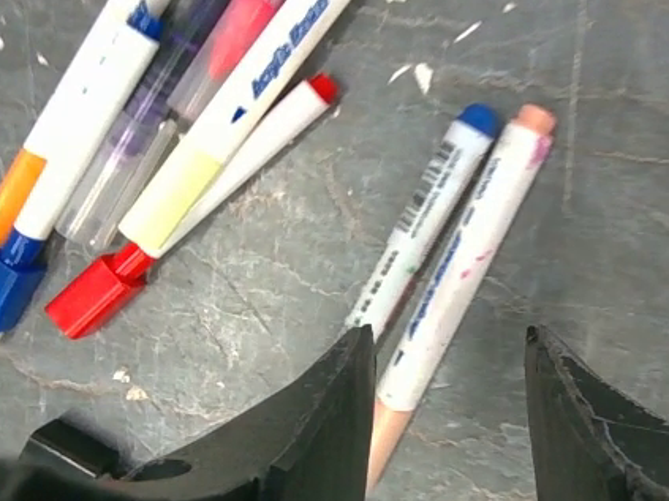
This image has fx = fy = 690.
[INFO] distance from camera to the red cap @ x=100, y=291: 20.7 centimeters
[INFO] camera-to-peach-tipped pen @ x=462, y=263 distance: 18.8 centimeters
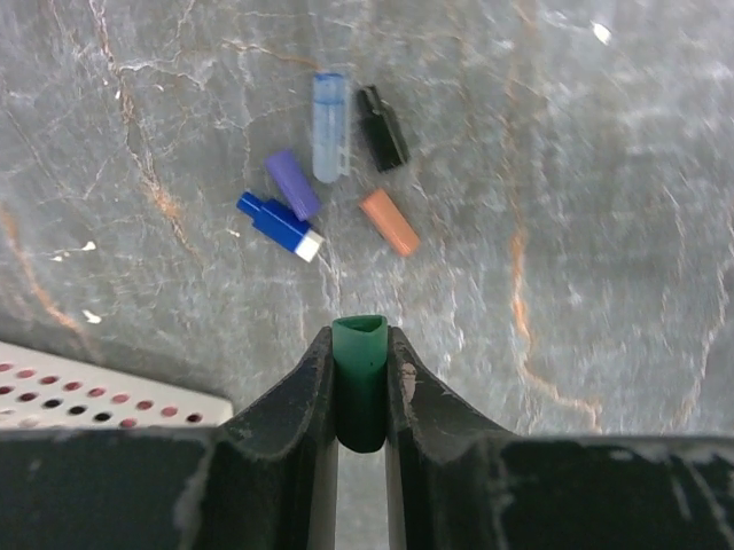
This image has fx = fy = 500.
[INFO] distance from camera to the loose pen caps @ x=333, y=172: 20.9 centimeters
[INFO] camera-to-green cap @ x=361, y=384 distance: 12.0 centimeters
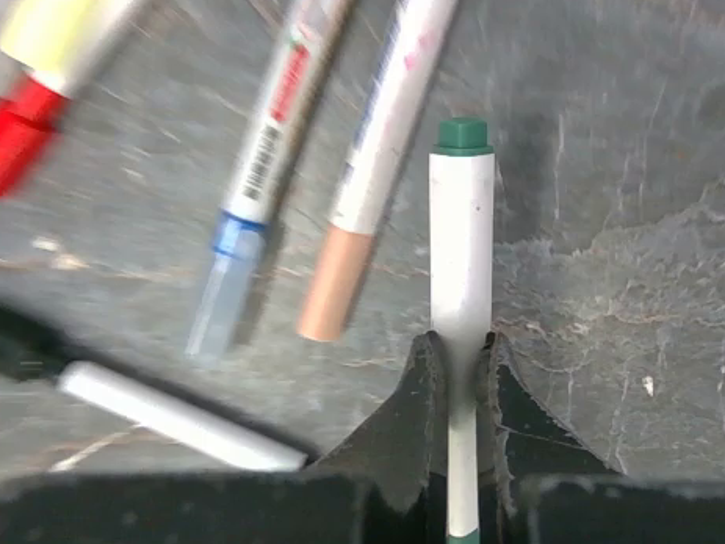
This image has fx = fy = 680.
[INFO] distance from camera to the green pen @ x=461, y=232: 13.4 centimeters
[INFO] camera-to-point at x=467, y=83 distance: 17.1 centimeters
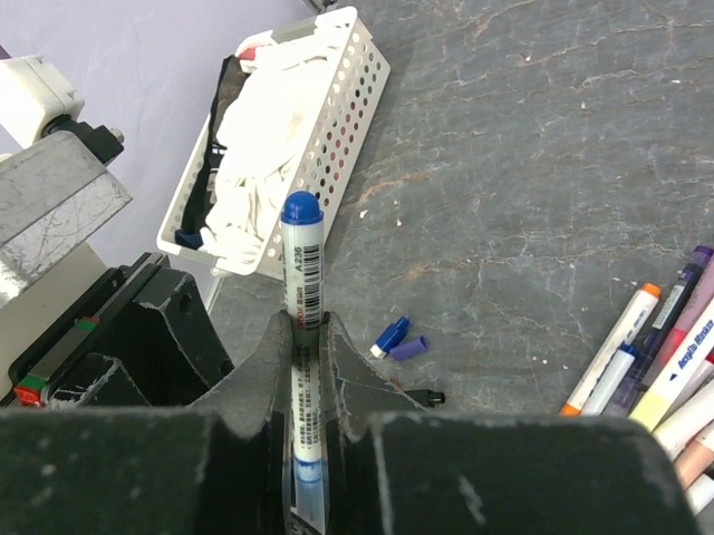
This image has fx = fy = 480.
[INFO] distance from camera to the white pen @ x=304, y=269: 12.9 centimeters
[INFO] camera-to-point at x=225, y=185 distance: 50.8 centimeters
